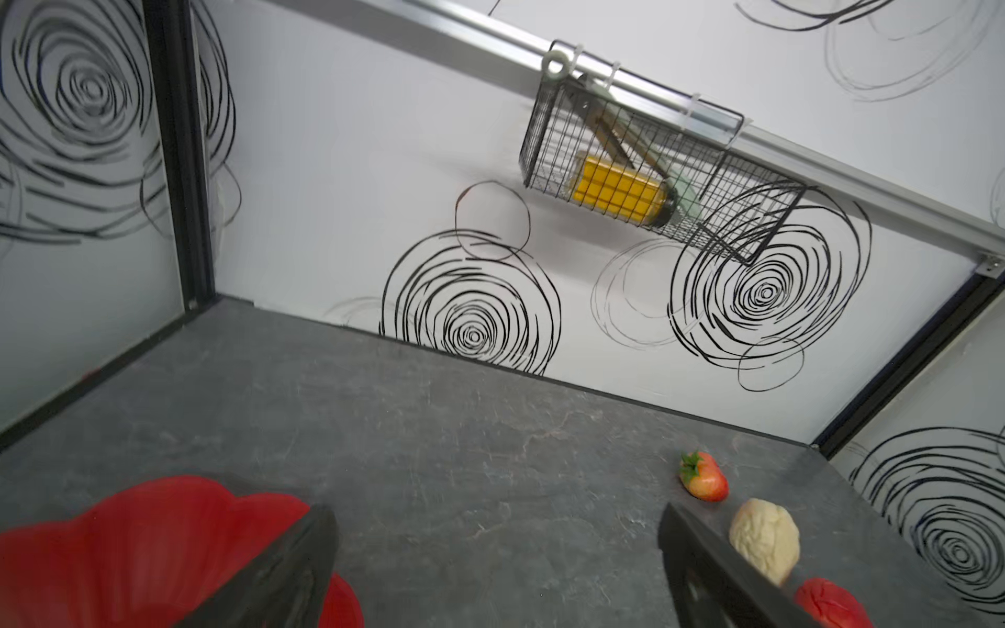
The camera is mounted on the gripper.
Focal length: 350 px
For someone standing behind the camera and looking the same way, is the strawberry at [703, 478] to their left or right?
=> right
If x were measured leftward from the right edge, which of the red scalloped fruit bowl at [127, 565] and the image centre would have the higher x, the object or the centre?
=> the object
